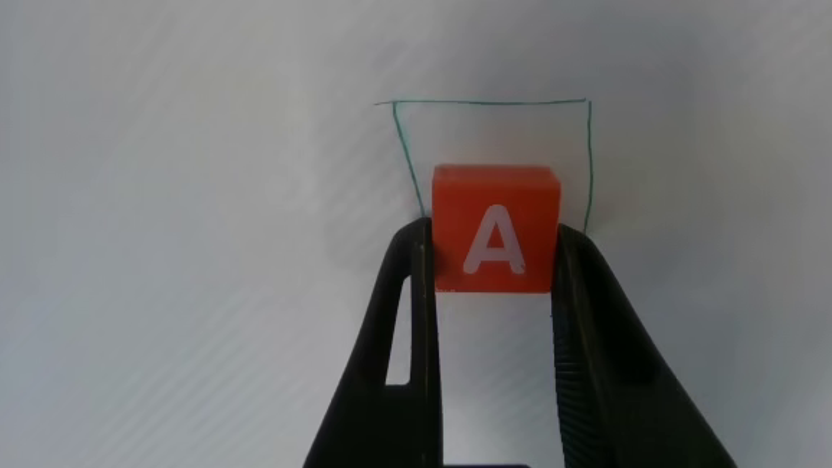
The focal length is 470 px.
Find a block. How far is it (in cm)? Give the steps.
Location: (494, 200)
Edges: (432, 228), (556, 228)
Apparent size = 556 - 432 = 124 px
Physical size ≈ 2.9 cm
Depth = focal length * physical size / apparent size = 470 * 2.9 / 124 = 11.0 cm
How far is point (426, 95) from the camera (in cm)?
11.3
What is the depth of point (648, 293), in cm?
13.1
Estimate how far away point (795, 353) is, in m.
0.137
